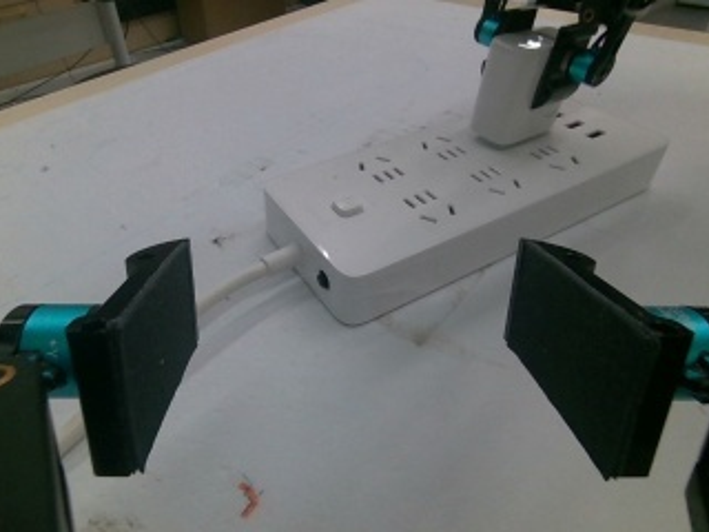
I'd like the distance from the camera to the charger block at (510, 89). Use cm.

That's 25.0 centimeters.

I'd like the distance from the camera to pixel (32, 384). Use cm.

It's 6.1 centimeters away.

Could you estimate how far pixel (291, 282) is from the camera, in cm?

Depth: 23.2 centimeters.

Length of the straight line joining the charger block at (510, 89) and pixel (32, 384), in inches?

About 9.8 inches, straight-line.

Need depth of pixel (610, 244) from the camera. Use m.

Depth: 0.259 meters.

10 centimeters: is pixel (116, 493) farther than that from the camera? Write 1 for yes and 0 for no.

1

